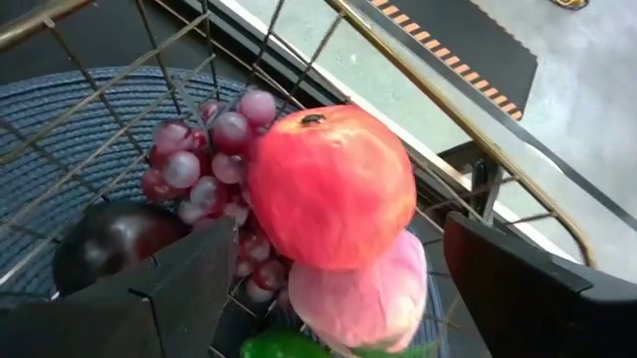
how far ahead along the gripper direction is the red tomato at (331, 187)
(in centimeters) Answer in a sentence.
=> To be level with the red tomato at (331, 187), the gripper must still advance 1.5 centimeters.
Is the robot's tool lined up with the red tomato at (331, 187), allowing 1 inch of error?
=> Yes.
